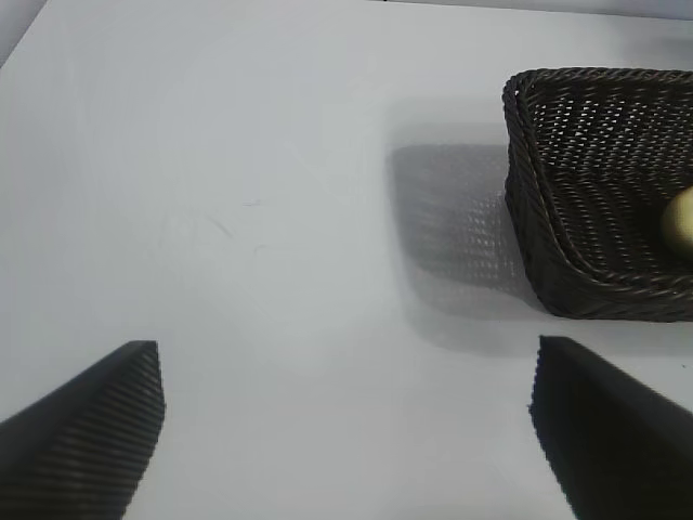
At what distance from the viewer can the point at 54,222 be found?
0.429m

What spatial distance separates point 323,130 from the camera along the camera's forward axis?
51.4 cm

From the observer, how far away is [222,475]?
0.328 metres

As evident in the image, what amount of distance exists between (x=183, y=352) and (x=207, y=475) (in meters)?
0.082

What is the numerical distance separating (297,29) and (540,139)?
0.295m

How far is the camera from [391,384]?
1.215 feet

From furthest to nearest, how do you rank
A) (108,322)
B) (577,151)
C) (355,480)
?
1. (577,151)
2. (108,322)
3. (355,480)

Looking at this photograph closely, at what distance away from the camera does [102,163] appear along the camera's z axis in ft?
1.544

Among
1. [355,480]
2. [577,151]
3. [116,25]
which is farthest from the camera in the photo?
[116,25]

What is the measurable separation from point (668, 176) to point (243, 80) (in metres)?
0.400

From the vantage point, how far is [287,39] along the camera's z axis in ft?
1.941

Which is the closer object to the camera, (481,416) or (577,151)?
(481,416)

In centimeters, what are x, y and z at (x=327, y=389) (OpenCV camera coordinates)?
(-1.7, 9.4, 36.4)

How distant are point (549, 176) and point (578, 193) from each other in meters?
0.028

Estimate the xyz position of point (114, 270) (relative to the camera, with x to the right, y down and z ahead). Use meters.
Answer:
(-0.173, 0.018, 0.407)

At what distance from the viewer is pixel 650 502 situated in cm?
9.0

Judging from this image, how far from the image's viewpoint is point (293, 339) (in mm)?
384

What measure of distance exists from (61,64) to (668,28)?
2.177ft

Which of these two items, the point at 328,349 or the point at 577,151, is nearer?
the point at 328,349

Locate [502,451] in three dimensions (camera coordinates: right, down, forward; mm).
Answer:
(93, 128, 350)

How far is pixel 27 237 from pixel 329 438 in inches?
10.60

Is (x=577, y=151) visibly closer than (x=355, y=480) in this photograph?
No

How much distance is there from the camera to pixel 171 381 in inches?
14.14
